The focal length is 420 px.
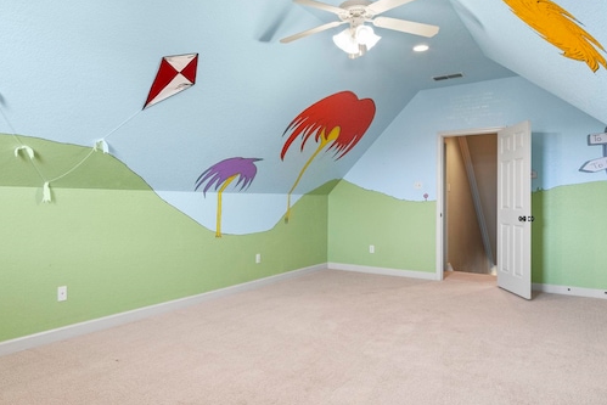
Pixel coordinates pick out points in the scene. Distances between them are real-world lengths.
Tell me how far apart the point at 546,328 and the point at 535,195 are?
200cm

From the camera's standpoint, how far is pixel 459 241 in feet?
23.4

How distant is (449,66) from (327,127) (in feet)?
4.83

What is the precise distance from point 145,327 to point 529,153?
4086 mm

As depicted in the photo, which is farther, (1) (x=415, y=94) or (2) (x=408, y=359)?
(1) (x=415, y=94)

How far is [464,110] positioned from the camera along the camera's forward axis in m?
5.43

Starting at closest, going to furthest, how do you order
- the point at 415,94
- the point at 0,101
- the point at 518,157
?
the point at 0,101 < the point at 518,157 < the point at 415,94

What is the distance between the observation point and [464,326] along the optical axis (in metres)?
3.52

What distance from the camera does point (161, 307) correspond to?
12.3 ft

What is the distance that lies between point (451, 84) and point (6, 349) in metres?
5.35

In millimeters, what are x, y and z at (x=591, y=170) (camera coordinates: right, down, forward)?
(3141, -346, 4686)

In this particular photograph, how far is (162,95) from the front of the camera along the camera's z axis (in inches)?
114

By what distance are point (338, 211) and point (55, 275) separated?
13.4 ft

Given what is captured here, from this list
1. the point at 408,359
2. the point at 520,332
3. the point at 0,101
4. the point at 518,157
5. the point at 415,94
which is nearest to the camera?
the point at 0,101

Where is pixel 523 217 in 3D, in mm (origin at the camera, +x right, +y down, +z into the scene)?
(2322, 154, 4503)

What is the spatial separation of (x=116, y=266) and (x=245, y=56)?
201 centimetres

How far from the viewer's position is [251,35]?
2968 millimetres

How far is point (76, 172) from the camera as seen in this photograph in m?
3.00

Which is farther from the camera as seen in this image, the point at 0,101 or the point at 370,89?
the point at 370,89

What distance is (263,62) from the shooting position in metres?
3.27

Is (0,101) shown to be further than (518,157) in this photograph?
No

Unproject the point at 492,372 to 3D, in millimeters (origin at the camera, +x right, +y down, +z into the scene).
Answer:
(1148, 1040, 2591)

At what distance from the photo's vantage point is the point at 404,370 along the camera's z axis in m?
2.61
